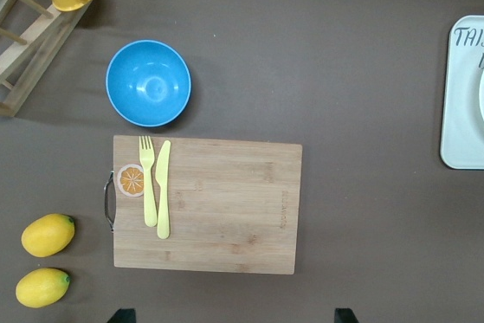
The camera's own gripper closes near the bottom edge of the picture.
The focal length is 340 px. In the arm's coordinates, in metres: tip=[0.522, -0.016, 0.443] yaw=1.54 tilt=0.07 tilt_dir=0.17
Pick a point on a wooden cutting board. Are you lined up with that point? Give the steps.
Wooden cutting board: pixel (234, 190)
Going straight down, the gripper lands at: (248, 186)
Offset right in the image ~ -0.026 m
Offset up in the image ~ -0.006 m
Image right, in the arm's axes = (cos(yaw), sin(yaw)) = (cos(1.54), sin(1.54)) = (0.031, 1.000)
Image up, in the arm's axes = (-sin(yaw), cos(yaw)) = (-1.000, 0.031)
Move = offset right * image right + offset up * image up = -0.026 * (0.031, 1.000) + (-0.006) * (-1.000, 0.031) = (0.005, -0.026) m
Goal = tip + move = (0.522, -0.016) + (0.005, -0.026) = (0.527, -0.042) m
Distance to move = sqrt(0.005**2 + (-0.026)**2) = 0.026 m
Lined up (within 0.02 m)? 0.026 >= 0.02, so no
